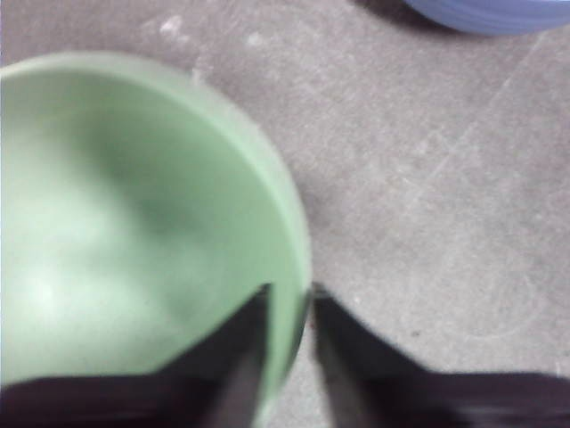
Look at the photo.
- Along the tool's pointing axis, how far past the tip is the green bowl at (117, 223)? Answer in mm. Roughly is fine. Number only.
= 61
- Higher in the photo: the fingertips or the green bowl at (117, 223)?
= the green bowl at (117, 223)
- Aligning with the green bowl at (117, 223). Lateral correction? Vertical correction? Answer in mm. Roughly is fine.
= left: 81 and up: 2
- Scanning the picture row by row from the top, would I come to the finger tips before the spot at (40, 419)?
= yes
